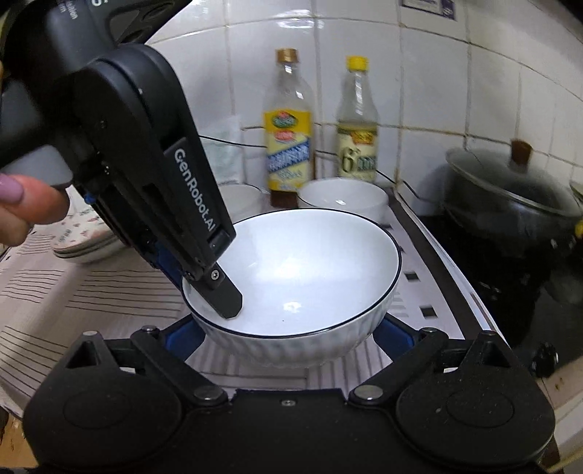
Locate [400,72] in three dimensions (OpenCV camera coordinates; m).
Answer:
(0.193, -0.307, 0.368)

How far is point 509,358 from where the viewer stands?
60 mm

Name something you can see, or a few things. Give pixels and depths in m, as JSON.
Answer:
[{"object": "yellow-labelled bottle", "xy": [290, 146], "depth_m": 0.380}, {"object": "dark lidded pot", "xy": [510, 197], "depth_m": 0.226}, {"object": "tiled wall", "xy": [430, 84], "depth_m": 0.373}, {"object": "yellow-capped bottle", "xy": [357, 135], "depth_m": 0.357}]

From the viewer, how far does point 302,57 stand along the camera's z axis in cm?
36.6

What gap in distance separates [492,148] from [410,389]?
1.949 ft

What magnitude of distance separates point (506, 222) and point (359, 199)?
206 millimetres

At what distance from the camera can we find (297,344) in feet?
0.296

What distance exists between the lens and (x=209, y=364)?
0.206m

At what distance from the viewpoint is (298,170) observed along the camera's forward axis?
398mm

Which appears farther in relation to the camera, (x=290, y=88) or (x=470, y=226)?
(x=290, y=88)

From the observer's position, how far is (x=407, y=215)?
1.317ft

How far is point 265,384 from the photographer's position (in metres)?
0.190

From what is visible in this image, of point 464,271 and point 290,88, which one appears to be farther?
point 290,88

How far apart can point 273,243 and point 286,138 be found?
0.253 meters

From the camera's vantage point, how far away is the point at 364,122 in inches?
13.82

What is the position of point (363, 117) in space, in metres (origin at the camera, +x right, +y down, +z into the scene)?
(0.106, -0.190, 0.350)

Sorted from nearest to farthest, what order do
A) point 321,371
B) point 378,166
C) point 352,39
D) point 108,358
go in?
point 108,358 < point 321,371 < point 352,39 < point 378,166

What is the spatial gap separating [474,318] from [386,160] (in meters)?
0.339
